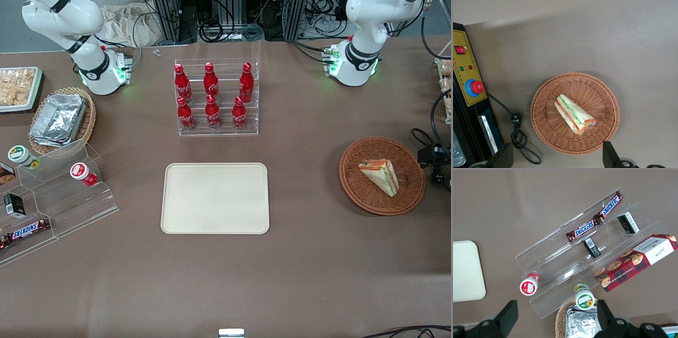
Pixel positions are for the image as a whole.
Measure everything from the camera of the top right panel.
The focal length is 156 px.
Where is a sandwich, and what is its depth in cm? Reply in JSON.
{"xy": [573, 113], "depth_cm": 46.5}
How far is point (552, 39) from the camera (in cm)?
50.6
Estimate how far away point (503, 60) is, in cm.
52.8
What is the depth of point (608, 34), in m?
0.49
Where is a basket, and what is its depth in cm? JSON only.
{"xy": [551, 128], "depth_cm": 56.3}
